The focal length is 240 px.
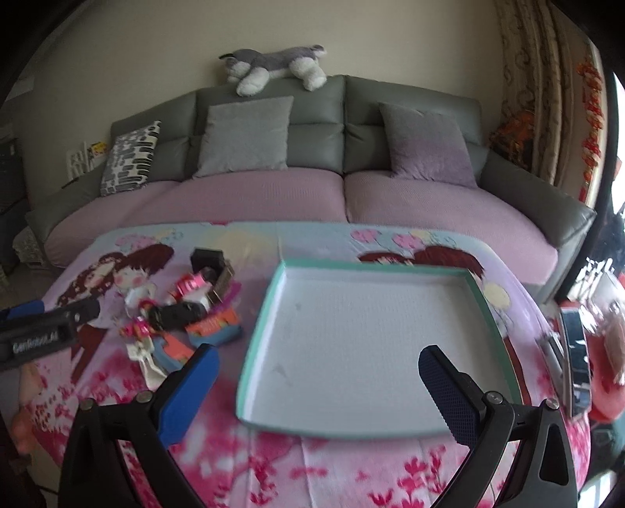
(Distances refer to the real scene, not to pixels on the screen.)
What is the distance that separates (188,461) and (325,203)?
63.9 cm

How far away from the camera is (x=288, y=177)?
804 mm

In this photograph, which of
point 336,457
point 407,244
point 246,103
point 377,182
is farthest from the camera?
point 246,103

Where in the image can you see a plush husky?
[273,66]

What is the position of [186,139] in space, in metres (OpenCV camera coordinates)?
(-0.699, -0.730, 1.000)

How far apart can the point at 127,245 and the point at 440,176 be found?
1.09 m

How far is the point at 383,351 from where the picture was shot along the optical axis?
0.26 metres

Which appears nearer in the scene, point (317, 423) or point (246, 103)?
point (317, 423)

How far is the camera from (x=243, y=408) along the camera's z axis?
19.8 cm

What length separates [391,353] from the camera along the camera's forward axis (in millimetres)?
260

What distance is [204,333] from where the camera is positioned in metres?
0.27

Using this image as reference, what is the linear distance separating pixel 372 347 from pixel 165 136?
142.0 centimetres

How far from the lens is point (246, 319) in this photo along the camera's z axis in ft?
1.01

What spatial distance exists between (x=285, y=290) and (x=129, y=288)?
30.1 centimetres

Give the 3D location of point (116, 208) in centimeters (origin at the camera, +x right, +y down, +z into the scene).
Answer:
(-84.8, -28.4, 72.7)

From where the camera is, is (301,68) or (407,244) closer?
(407,244)

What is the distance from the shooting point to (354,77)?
91.1cm

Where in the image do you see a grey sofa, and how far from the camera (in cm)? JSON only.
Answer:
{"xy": [312, 129], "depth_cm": 96.2}

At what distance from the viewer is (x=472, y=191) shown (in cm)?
78.8
